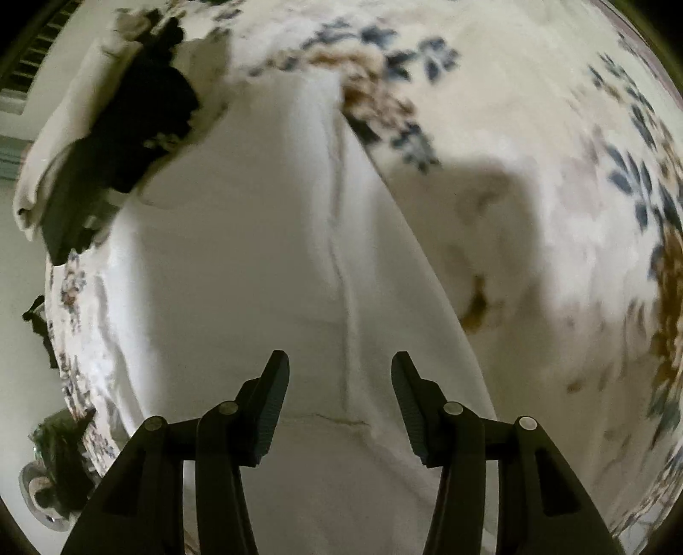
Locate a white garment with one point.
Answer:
[256,264]

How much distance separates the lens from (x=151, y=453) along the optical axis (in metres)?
0.049

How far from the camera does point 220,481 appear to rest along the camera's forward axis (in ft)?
0.147

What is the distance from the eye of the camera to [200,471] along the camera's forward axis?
0.152ft

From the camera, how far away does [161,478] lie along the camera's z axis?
0.141 feet

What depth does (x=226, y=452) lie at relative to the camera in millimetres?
54

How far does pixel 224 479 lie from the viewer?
0.149ft

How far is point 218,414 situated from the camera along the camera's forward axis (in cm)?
6.7

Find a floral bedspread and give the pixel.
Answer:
(533, 128)

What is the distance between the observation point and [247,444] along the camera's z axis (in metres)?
0.061
